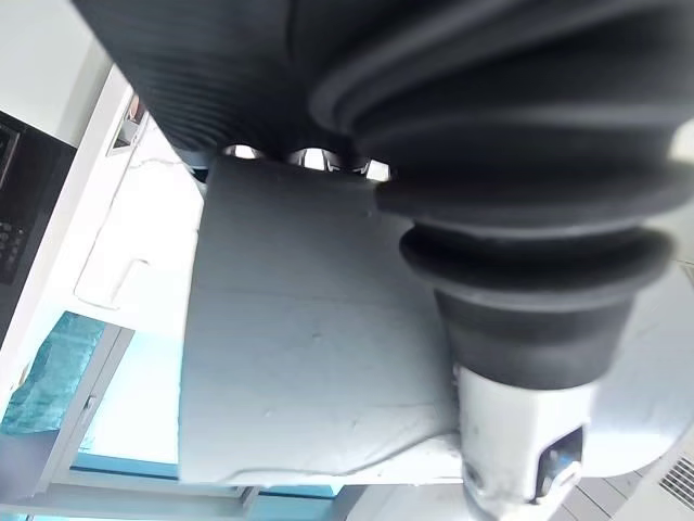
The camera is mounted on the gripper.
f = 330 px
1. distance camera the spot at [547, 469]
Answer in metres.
0.066 metres
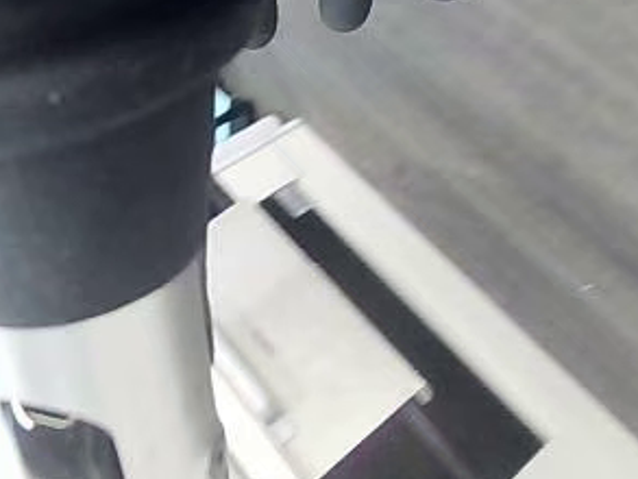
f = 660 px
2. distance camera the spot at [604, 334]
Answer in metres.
0.918 metres
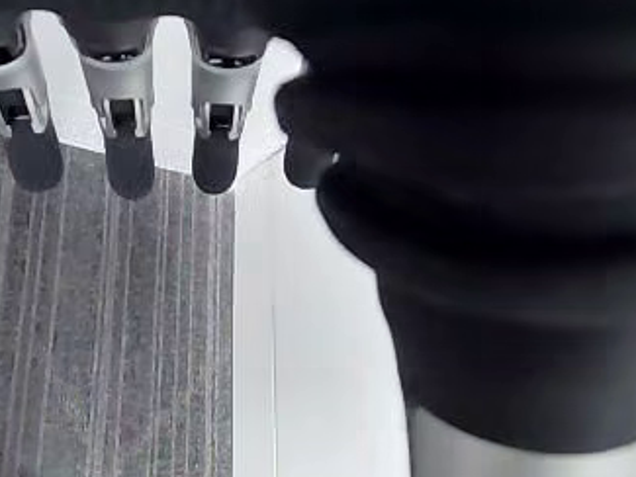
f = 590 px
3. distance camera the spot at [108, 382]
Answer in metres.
0.594 metres
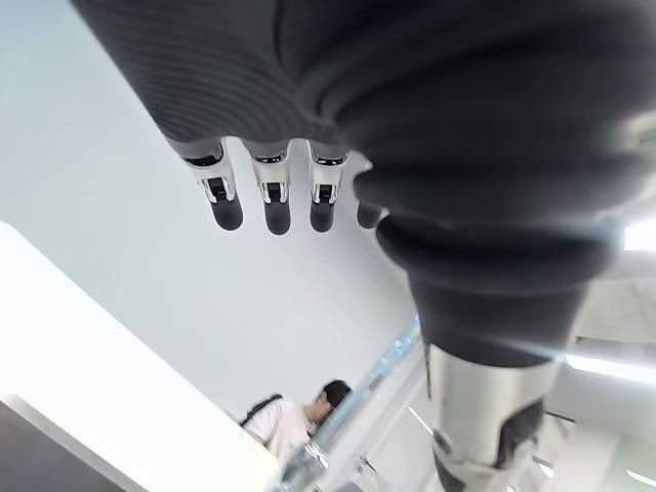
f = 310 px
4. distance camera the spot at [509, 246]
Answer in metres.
0.056 metres
